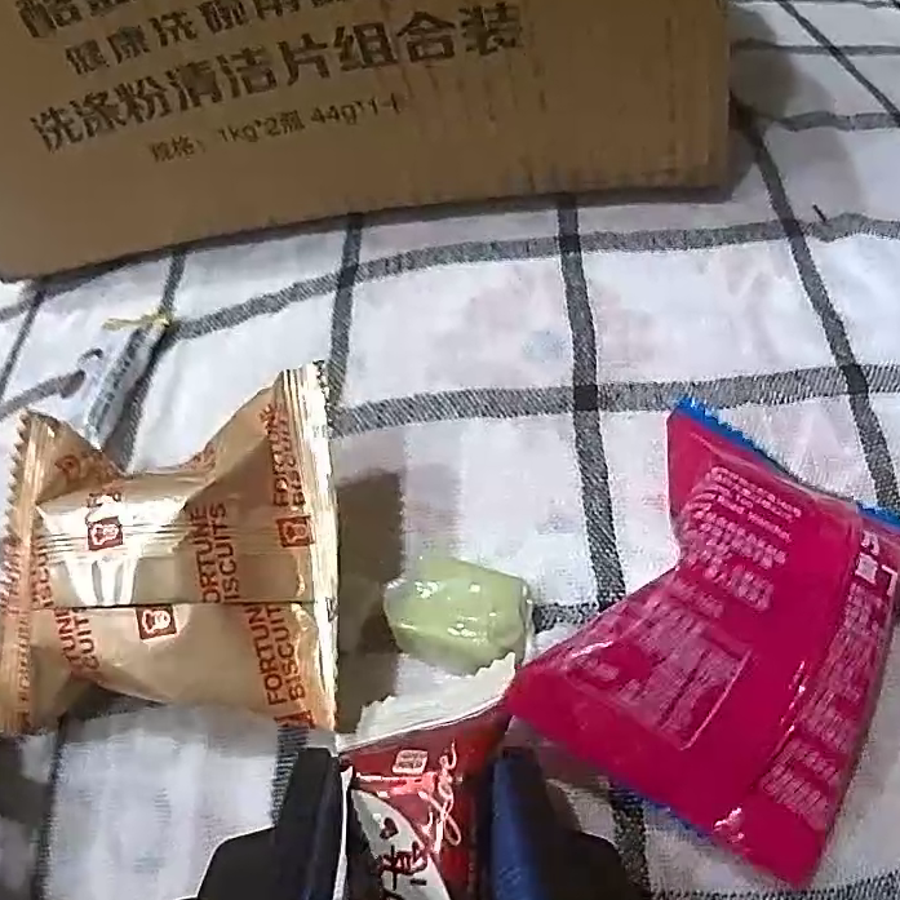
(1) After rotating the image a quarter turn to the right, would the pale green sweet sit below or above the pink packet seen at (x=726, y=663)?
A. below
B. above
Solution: B
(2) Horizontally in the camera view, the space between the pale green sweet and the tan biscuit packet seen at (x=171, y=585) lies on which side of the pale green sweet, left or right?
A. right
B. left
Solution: B
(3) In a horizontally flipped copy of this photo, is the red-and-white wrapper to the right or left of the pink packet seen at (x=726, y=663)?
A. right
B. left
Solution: A
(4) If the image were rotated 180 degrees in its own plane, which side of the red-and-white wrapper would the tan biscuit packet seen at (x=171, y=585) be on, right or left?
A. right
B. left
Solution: A
